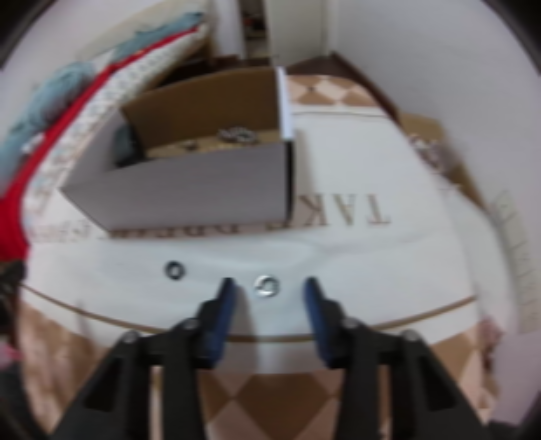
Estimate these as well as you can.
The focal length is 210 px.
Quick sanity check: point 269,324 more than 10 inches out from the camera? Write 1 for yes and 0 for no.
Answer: 0
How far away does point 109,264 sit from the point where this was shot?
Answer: approx. 5.7 inches
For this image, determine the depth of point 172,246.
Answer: approx. 5.8 inches
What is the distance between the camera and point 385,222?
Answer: approx. 5.7 inches
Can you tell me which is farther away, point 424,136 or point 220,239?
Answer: point 424,136
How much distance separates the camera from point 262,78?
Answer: approx. 6.1 inches
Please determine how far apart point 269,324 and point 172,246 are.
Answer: approx. 3.6 inches
